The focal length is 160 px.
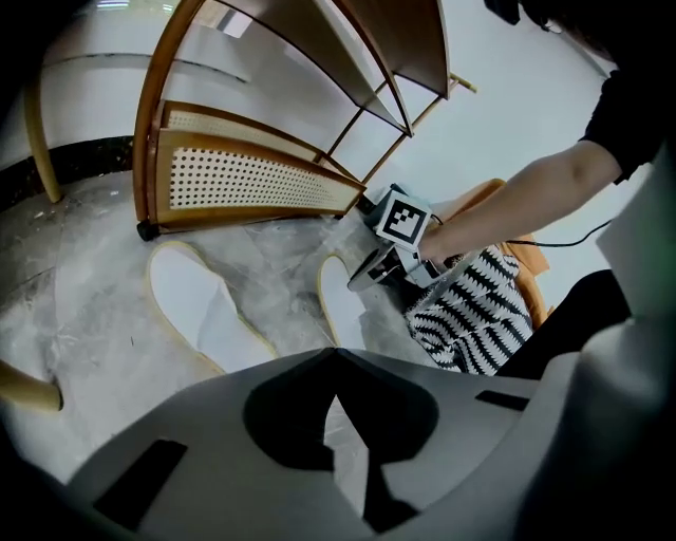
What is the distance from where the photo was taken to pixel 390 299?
1.861 ft

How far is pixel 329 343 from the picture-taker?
305 mm

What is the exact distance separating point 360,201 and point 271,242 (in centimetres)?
87.2

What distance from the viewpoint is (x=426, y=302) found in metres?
0.47

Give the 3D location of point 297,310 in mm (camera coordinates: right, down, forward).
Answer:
(-77, 79, 311)

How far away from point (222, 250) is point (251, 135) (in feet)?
1.36

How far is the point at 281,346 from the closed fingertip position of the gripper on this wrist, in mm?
186

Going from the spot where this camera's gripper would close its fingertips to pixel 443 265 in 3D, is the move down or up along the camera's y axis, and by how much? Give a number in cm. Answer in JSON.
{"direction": "up", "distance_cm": 6.3}

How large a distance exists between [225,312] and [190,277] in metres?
0.07

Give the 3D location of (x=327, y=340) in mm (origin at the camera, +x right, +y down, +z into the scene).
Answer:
(-16, 142, 310)

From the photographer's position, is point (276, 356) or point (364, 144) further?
point (364, 144)

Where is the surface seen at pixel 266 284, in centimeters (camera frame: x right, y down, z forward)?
(-13.7, 2.7, 30.2)

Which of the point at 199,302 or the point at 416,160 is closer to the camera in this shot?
the point at 199,302

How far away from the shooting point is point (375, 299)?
1.660ft

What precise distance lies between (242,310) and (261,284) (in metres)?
0.07

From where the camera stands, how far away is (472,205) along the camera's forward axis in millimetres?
351

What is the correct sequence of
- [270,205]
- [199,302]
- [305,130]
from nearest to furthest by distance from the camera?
[199,302], [270,205], [305,130]

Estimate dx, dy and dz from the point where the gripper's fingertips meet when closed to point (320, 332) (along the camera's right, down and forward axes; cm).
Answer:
(-3.8, 7.1, 20.1)

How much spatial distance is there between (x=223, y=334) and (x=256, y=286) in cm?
10.8

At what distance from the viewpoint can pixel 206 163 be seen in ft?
0.57

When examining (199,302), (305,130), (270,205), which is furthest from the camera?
(305,130)

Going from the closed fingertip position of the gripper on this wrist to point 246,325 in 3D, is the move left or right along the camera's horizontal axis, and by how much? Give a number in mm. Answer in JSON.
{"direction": "left", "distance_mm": 150}

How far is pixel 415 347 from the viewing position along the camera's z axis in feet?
1.60

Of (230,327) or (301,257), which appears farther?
(301,257)

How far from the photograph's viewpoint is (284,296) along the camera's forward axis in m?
0.31

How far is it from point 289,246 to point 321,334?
0.24m

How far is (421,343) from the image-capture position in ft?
1.67
